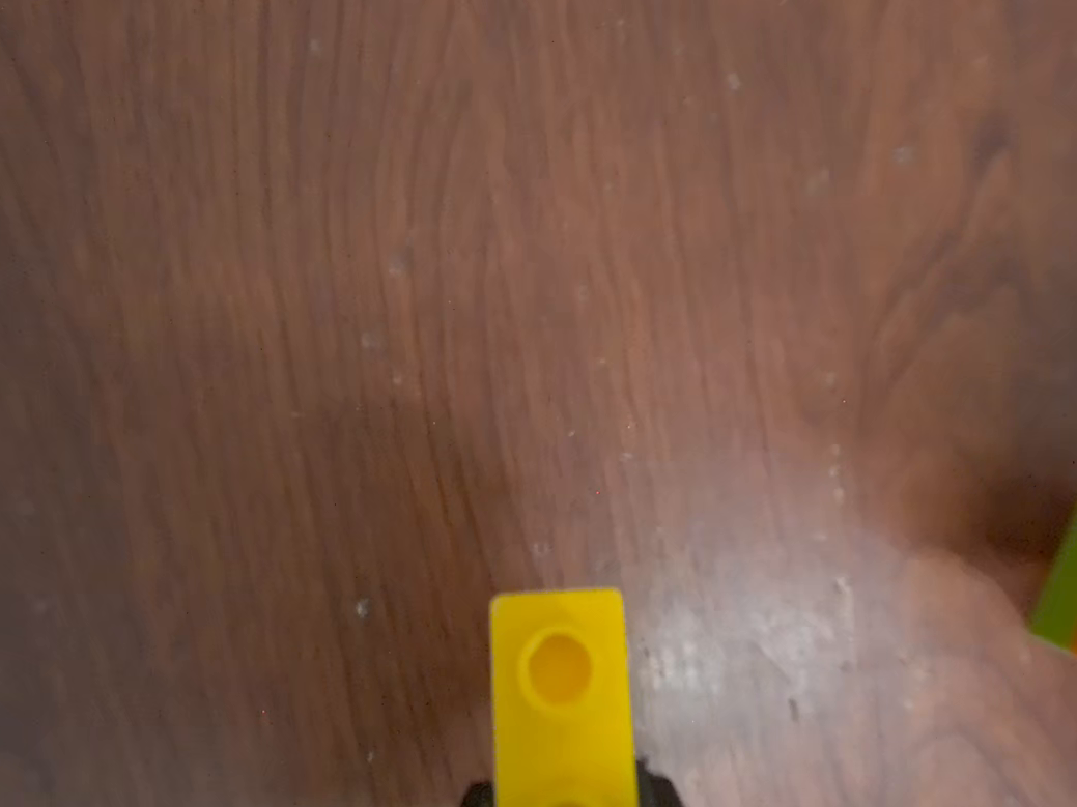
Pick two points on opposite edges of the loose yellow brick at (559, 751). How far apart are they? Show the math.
Actual size ≈ 1.5 cm
Opposite edges: (494, 755), (635, 747)
Apparent size = √((635 - 494)² + (755 - 747)²) = 141 px
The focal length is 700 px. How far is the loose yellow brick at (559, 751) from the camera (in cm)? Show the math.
Depth = focal length × actual size / apparent size = 700 × 1.5 / 141 = 7.4 cm
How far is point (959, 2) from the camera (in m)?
0.130
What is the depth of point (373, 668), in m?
0.120
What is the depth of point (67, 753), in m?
0.113
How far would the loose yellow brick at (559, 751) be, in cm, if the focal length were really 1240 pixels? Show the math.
Depth = focal length × actual size / apparent size = 1240 × 1.5 / 141 = 13.2 cm
